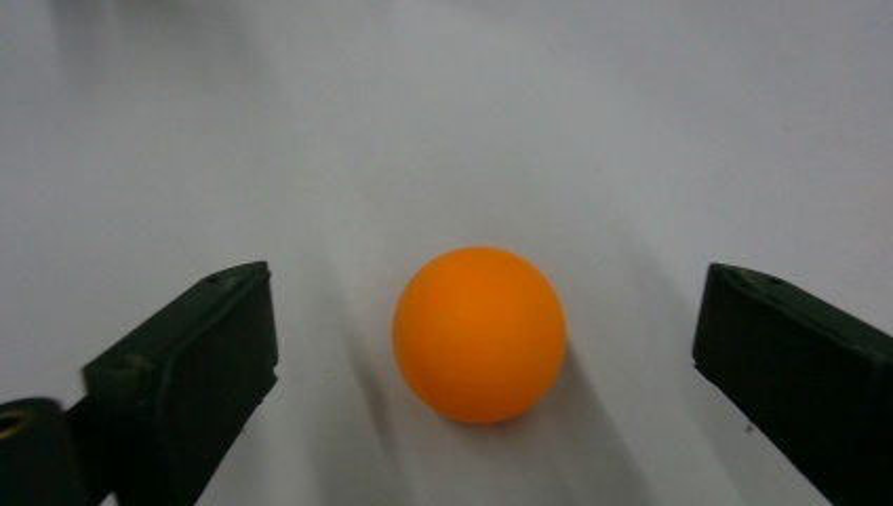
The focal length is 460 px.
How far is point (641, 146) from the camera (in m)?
0.159
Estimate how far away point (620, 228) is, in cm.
14.3
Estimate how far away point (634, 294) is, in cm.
13.3
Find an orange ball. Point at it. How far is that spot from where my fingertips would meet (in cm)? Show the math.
Where the fingertips would meet: at (481, 287), depth ~ 11.2 cm
Orange ball: at (479, 315), depth ~ 9.1 cm
Ahead = object depth - fingertip depth = 9.1 - 11.2 = -2.1 cm
Right of the fingertips ~ -0.2 cm
Down from the fingertips ~ 0.4 cm
Distance = sqrt(ahead**2 + right**2 + down**2) = sqrt((-2.1)**2 + (-0.2)**2 + 0.4**2) = 2.1 cm
